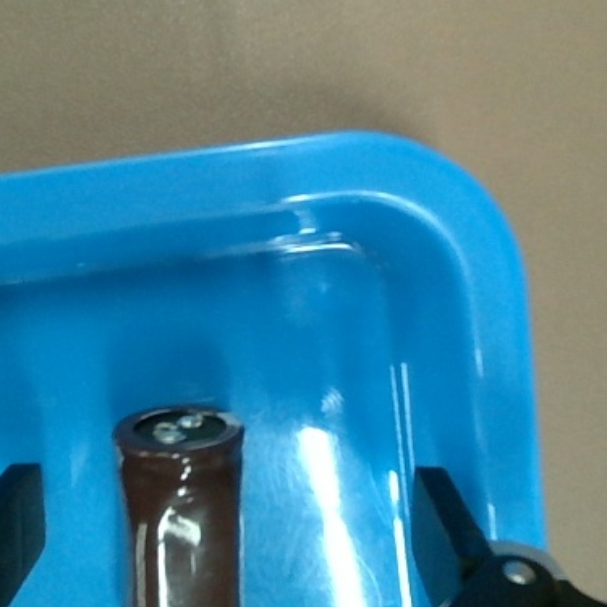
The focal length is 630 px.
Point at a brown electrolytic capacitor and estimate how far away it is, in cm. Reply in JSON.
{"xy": [177, 452], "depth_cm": 12.5}
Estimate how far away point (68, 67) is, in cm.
15.0
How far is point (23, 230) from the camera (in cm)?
12.2
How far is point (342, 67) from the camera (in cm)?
15.4
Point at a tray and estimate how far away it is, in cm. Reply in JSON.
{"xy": [318, 285], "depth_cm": 15.6}
